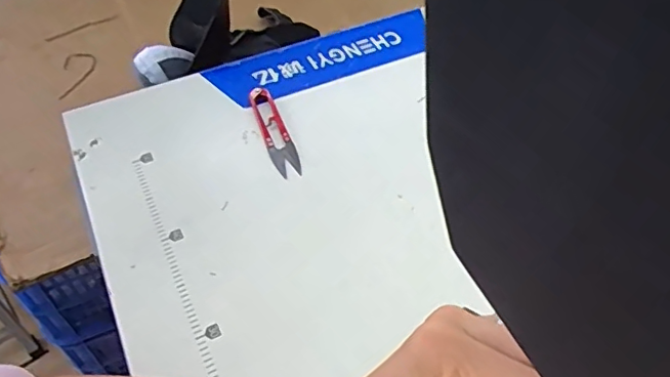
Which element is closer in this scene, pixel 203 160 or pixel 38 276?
pixel 203 160

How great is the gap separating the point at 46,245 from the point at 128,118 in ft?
0.658

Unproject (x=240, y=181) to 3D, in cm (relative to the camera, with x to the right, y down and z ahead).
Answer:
(-8.6, -0.6, 53.8)

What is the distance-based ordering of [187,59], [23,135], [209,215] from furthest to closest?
[23,135] → [187,59] → [209,215]

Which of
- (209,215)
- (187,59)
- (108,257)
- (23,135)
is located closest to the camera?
(209,215)

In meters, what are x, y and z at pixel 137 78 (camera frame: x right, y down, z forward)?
(-0.224, -0.125, 0.671)

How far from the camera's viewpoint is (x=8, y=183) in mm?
700

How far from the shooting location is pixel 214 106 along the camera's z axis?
0.603 metres

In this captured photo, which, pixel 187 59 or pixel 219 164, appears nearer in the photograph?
pixel 219 164

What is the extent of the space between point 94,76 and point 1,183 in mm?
225

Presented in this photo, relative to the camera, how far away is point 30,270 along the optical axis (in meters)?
0.651

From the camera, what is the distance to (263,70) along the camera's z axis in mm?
652

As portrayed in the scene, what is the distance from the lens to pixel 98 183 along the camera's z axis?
0.548 meters

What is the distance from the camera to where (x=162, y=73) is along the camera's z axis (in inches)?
26.68

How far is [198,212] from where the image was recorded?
533mm

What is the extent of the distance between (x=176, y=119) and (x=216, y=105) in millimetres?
42

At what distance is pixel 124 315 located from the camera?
66.3cm

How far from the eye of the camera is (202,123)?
0.583 m

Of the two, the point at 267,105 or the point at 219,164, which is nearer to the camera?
the point at 219,164

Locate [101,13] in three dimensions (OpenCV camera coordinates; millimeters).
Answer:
(-355, -266, 899)

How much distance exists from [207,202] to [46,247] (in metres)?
0.260

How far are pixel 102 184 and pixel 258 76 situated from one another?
0.664 feet

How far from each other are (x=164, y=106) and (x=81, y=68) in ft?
1.067
